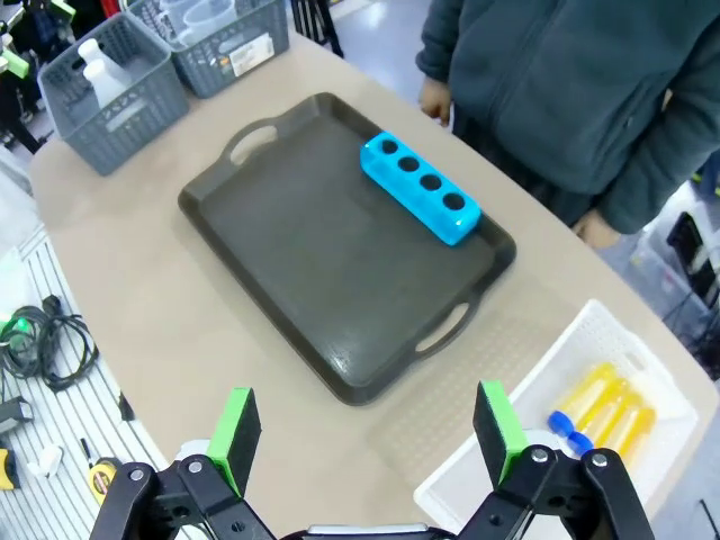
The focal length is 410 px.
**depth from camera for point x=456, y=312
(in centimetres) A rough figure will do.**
Roughly 48 cm.

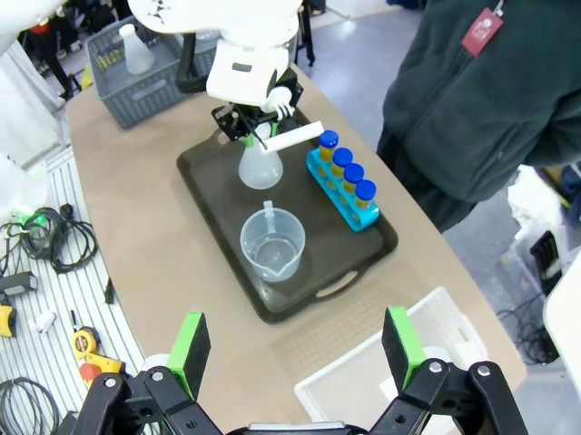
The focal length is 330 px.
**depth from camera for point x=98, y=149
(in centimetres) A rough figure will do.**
Roughly 68 cm.

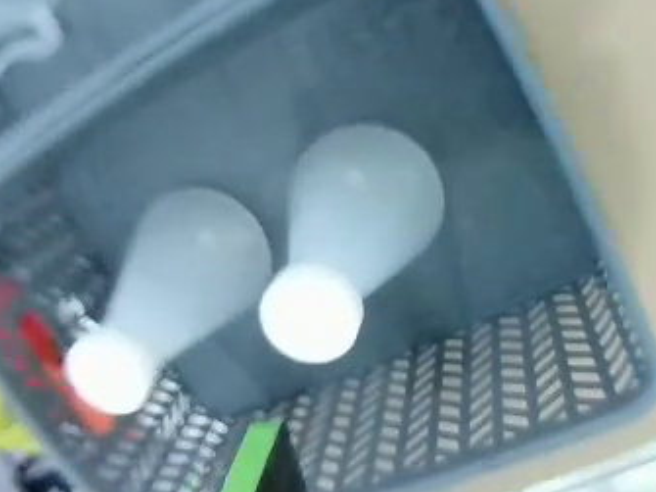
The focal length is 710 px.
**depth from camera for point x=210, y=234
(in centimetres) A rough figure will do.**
Roughly 39 cm.

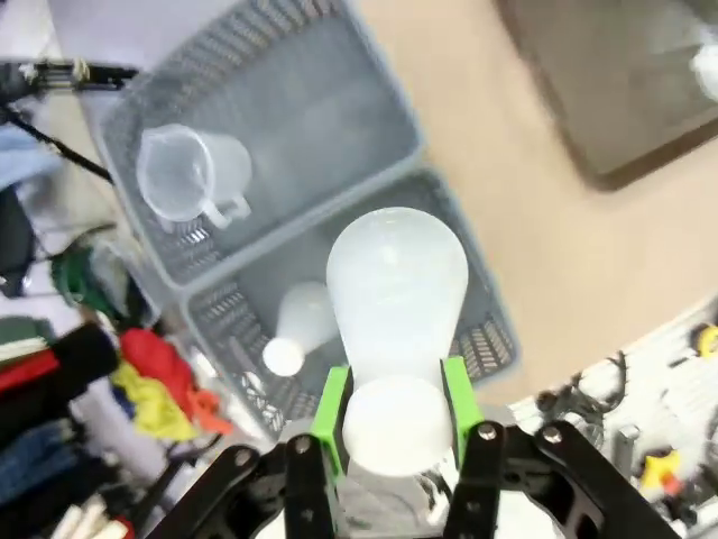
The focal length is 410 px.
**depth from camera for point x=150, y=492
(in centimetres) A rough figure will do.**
Roughly 140 cm.

